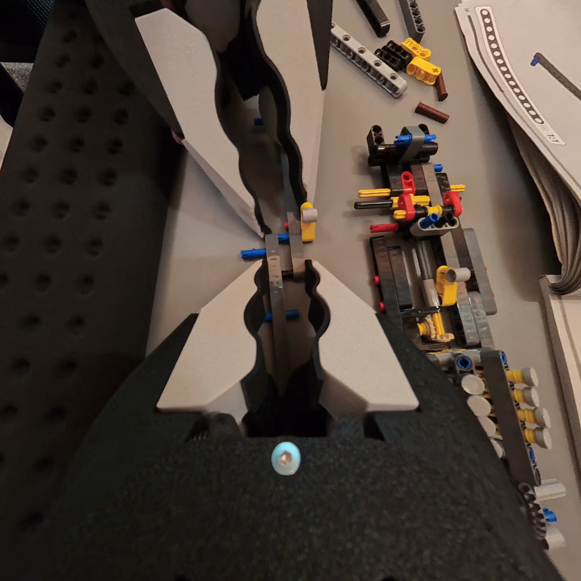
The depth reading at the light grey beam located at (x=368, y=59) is 17.7 cm.
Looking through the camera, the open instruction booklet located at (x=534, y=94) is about 17.3 cm away.
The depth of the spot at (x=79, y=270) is 13.2 cm.
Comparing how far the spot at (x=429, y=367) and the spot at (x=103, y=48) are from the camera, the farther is the spot at (x=103, y=48).
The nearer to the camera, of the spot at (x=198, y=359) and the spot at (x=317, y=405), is the spot at (x=198, y=359).
